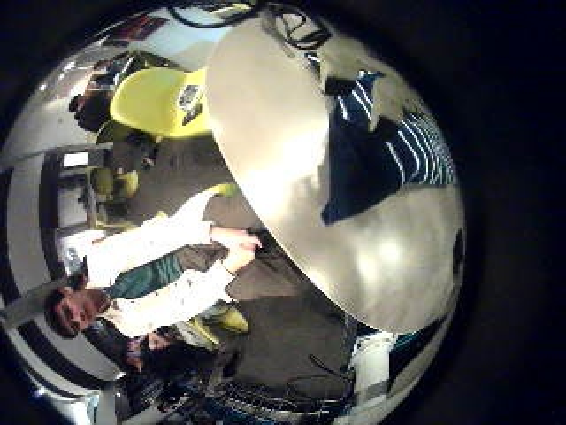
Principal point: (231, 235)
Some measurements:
Question: i need the depth for the point at (x=137, y=170)
Answer: ~182.2 centimeters

Question: i need the depth for the point at (x=126, y=177)
Answer: ~181.2 centimeters

Question: i need the depth for the point at (x=326, y=293)
Answer: ~15.2 centimeters

Question: i need the depth for the point at (x=160, y=229)
Answer: ~47.3 centimeters

Question: i need the depth for the point at (x=232, y=323)
Answer: ~122.0 centimeters

Question: i need the depth for the point at (x=239, y=165)
Answer: ~17.9 centimeters

Question: the depth at the point at (x=253, y=181)?
Answer: ~17.5 centimeters

Question: How far apart, point to point, are the point at (x=160, y=229) and the point at (x=137, y=170)?
Answer: ~217.7 centimeters

